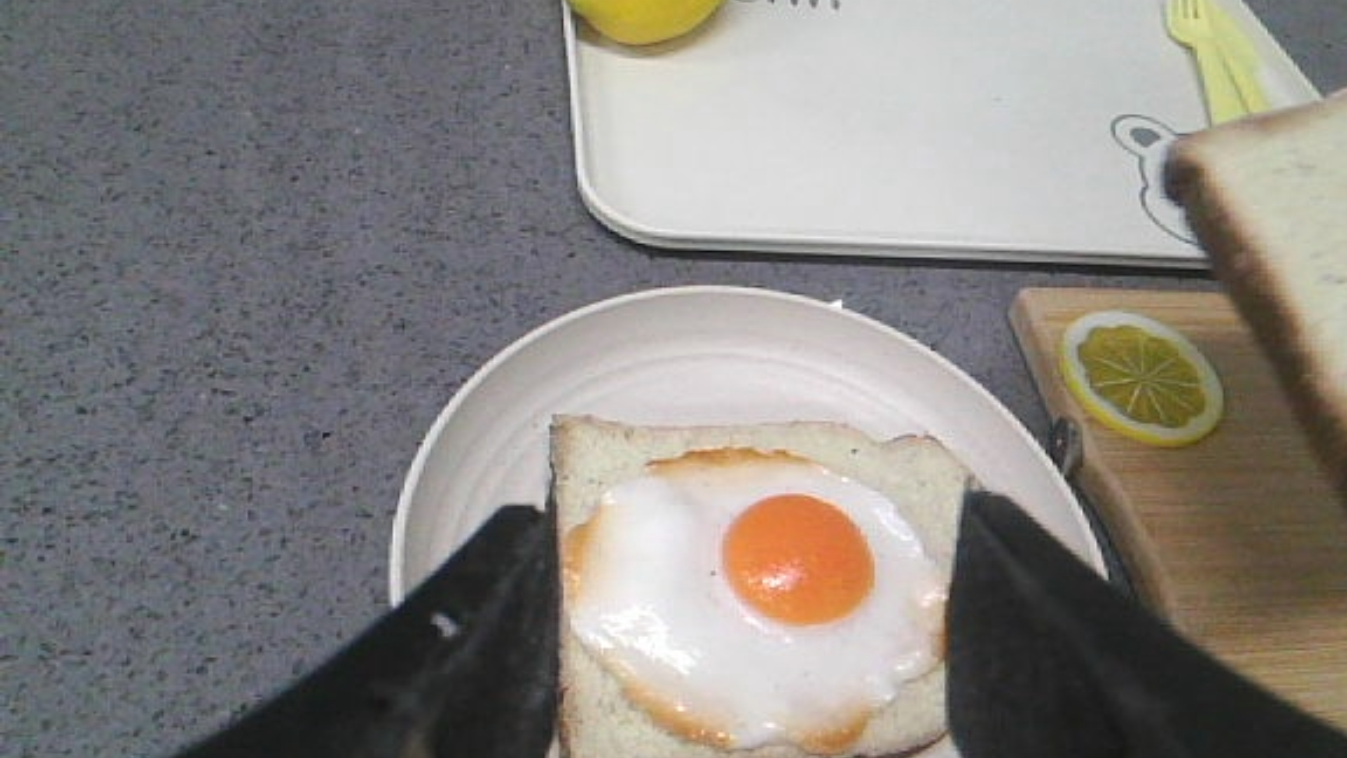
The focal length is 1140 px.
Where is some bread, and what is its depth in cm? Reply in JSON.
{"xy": [1343, 214], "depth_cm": 23.6}
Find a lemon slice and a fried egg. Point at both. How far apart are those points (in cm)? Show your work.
Lemon slice: pixel (1130, 368), depth: about 40.4 cm
Fried egg: pixel (761, 600), depth: about 30.4 cm
Gap across the image: about 14.2 cm
Depth gap = 40.4 - 30.4 = 10.0 cm
Straight-line distance = sqrt(gap across the image^2 + depth gap^2) = sqrt(14.2^2 + 10.0^2) = 17.4 cm
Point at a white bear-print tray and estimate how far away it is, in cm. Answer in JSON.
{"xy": [931, 87], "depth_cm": 53.9}
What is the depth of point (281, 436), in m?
0.340
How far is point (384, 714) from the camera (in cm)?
7.6
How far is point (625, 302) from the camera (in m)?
0.368
